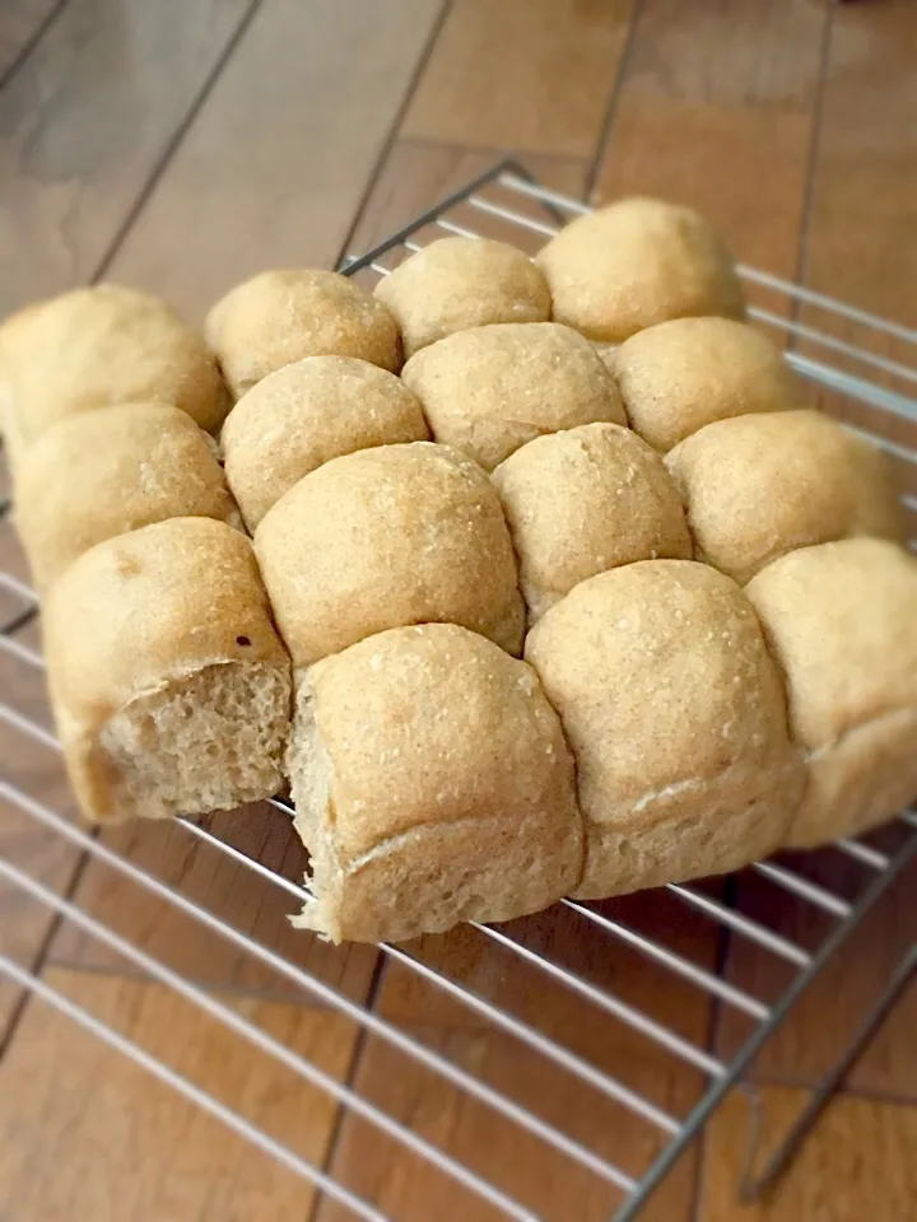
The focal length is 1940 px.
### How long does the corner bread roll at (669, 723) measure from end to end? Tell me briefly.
About 63 mm.

